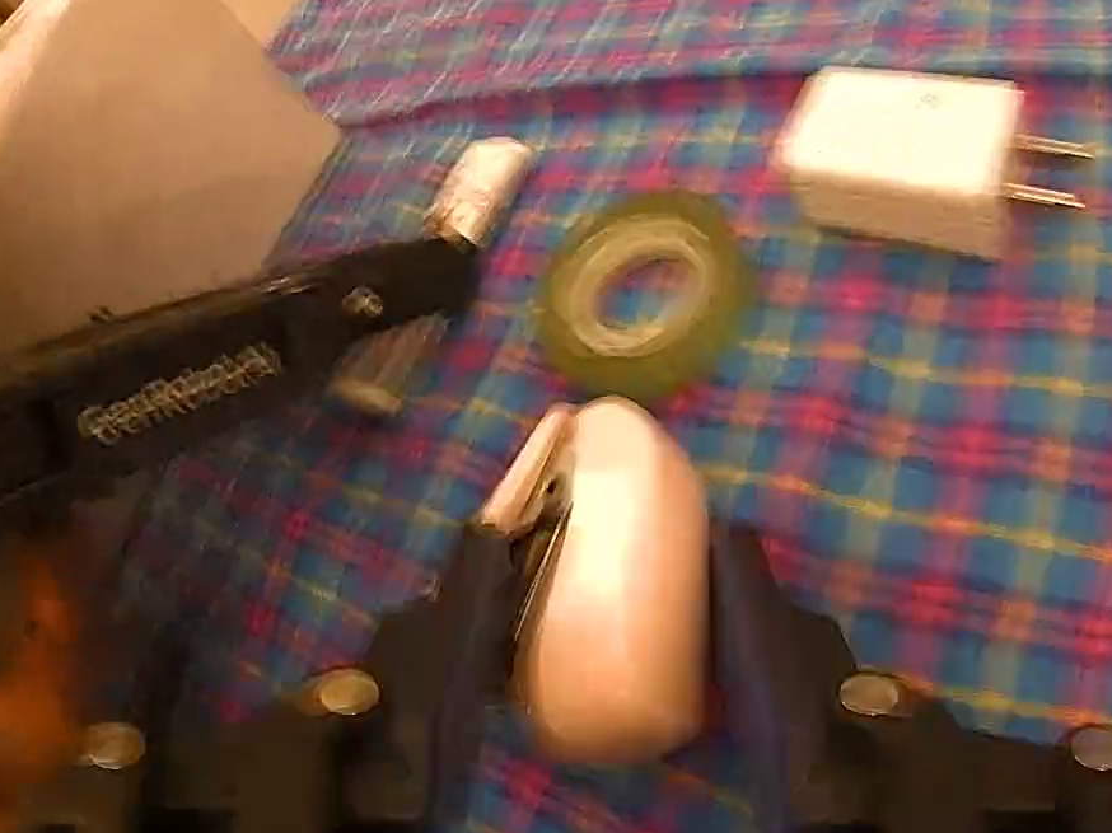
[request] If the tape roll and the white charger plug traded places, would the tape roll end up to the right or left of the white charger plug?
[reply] right
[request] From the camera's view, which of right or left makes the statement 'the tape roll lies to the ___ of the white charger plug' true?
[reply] left
